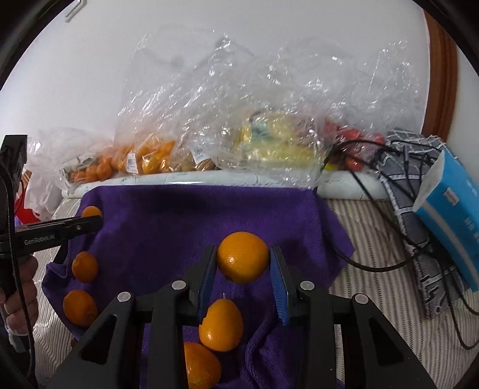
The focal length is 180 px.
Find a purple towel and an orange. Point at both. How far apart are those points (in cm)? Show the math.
Purple towel: pixel (155, 231), depth: about 20.4 cm
Orange: pixel (243, 255), depth: about 10.3 cm
Gap across the image: about 10.6 cm
Depth gap = 20.4 - 10.3 = 10.1 cm
Distance = sqrt(gap across the image^2 + depth gap^2) = sqrt(10.6^2 + 10.1^2) = 14.6 cm
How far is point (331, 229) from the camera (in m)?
0.160
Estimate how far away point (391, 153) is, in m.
0.182
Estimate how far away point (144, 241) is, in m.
0.196
